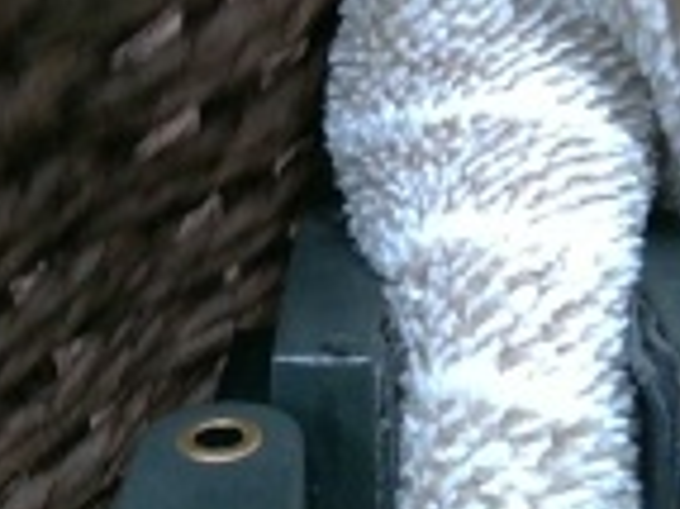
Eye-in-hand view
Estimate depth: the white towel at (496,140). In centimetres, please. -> 8.4 cm
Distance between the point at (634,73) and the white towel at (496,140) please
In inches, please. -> 0.5 in
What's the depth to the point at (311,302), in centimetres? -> 8.5 cm
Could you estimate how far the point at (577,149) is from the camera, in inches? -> 3.3 in
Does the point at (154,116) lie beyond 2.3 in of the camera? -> yep
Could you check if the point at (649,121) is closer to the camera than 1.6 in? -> nope
